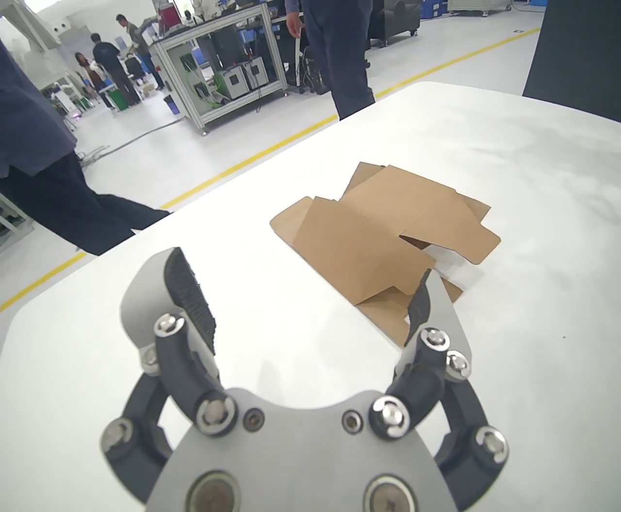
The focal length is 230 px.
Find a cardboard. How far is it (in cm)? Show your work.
Position in the image: (365, 240)
Edges: (334, 287), (432, 180)
Size in the image = √((432 - 334)² + (287 - 180)²) = 145 px
Real size ≈ 14.4 cm
Depth = focal length × real size / size in the image = 230 × 14.4 / 145 = 22.8 cm
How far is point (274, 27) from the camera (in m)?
2.407
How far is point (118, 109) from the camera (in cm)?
490.3
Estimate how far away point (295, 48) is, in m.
2.497
